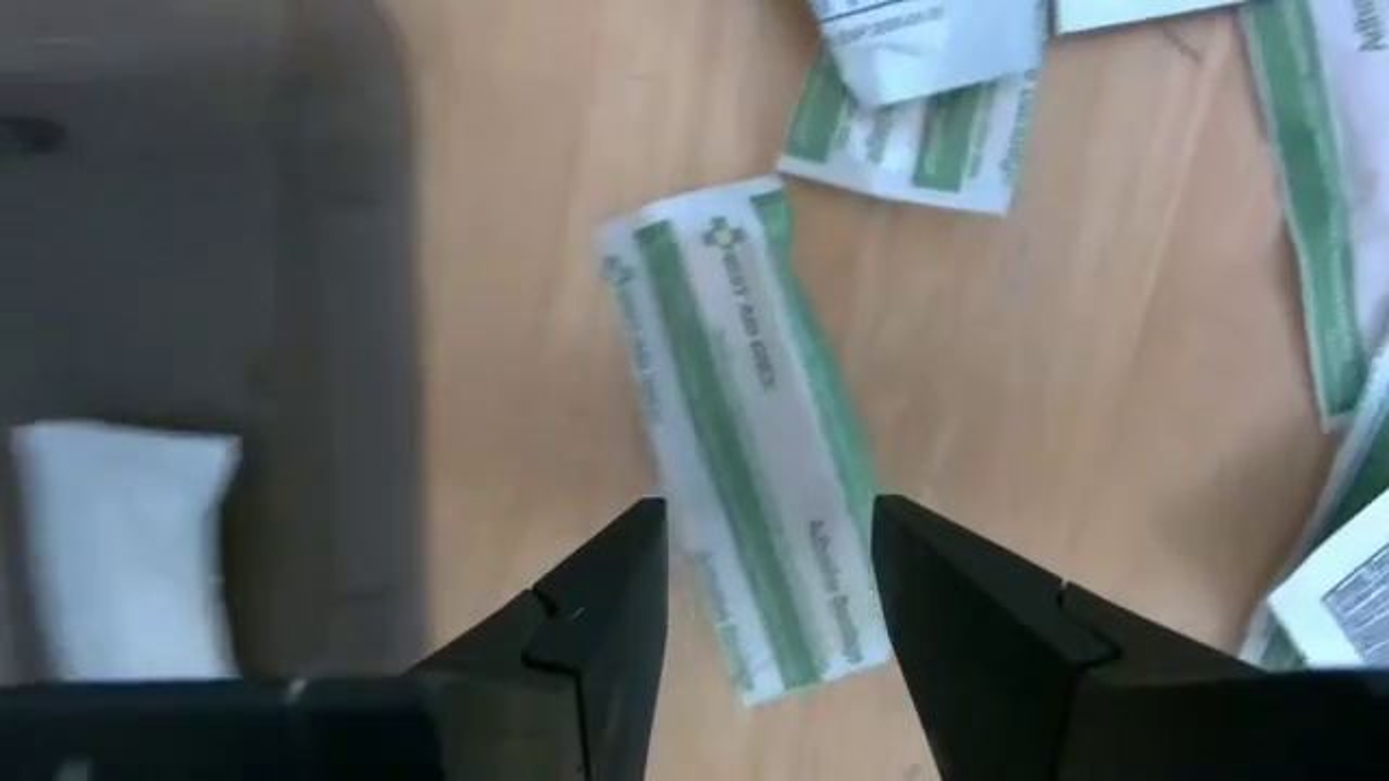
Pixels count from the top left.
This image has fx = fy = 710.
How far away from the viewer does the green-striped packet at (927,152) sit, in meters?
0.102 m
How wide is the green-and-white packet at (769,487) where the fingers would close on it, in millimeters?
32 mm
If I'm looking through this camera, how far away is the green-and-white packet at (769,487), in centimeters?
11.7 cm
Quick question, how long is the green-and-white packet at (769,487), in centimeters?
8.6 cm
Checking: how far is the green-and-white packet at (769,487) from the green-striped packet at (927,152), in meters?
0.057 m
